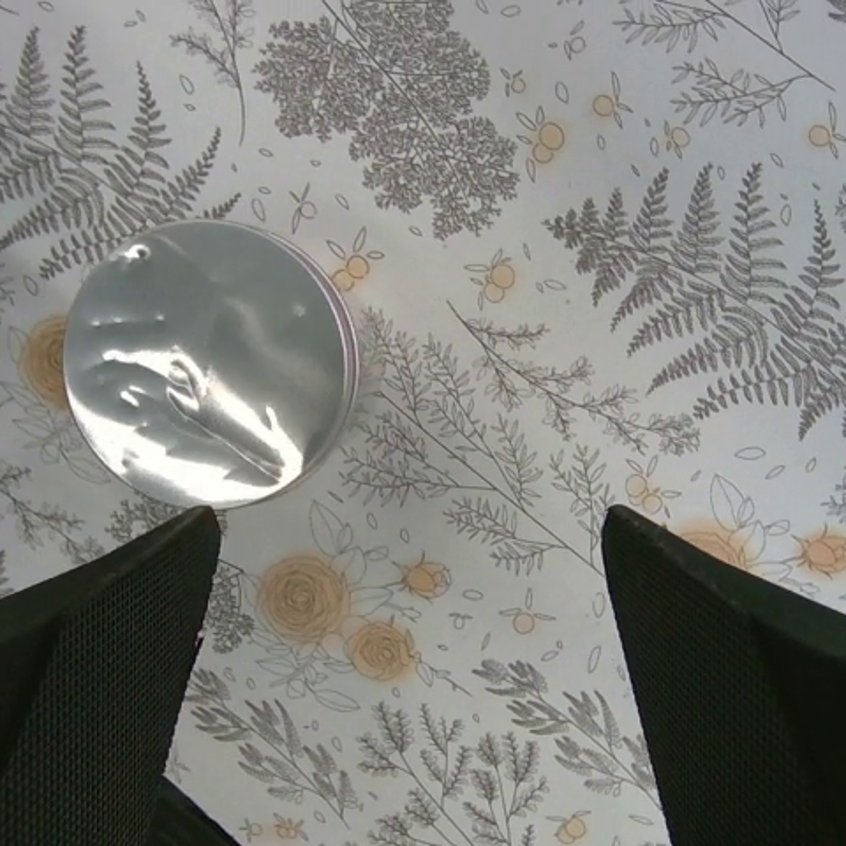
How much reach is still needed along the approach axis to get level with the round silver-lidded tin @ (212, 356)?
Something like 60 millimeters.

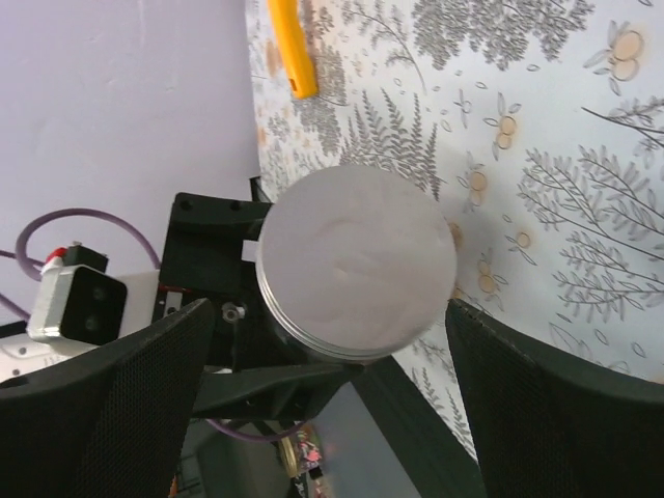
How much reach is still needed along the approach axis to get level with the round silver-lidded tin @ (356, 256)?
Something like 25 millimeters.

